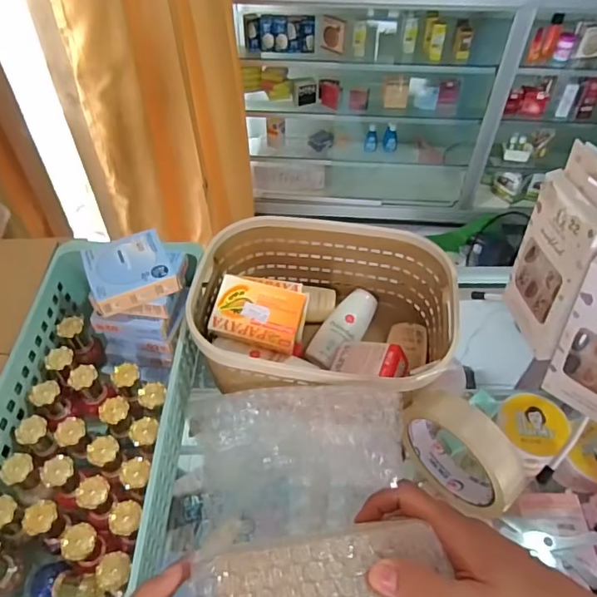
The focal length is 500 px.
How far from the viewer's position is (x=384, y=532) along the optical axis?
0.308 m

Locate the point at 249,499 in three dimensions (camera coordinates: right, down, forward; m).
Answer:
(-0.039, 0.159, 0.397)

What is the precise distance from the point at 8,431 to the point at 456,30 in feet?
5.523

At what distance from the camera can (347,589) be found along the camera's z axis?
287mm

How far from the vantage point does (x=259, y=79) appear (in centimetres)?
175.4

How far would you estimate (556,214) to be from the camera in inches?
13.22

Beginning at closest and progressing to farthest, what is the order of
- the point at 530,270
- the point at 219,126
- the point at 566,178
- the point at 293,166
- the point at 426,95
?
the point at 566,178
the point at 530,270
the point at 219,126
the point at 426,95
the point at 293,166

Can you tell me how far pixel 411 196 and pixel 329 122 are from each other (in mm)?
433

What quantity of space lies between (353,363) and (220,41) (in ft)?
3.509

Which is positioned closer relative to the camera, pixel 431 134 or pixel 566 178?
pixel 566 178

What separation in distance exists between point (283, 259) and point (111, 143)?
2.203 feet

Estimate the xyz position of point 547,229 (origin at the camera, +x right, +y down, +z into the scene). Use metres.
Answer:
(0.173, -0.048, 0.348)

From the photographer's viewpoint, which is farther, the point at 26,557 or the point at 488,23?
the point at 488,23

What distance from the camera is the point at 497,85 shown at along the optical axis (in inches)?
63.34

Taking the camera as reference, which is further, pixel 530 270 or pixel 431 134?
pixel 431 134

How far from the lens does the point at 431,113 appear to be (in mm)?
1777

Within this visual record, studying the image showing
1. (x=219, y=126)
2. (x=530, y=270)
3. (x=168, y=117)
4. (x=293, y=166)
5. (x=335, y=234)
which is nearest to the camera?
(x=530, y=270)

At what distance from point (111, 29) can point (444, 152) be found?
155.5 cm

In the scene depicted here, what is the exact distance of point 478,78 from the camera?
64.04 inches

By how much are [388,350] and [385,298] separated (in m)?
0.094

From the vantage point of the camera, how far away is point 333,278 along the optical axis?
0.516 metres

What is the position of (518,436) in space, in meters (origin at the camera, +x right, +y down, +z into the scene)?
(0.257, 0.161, 0.583)

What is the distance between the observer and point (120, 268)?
41.0 centimetres
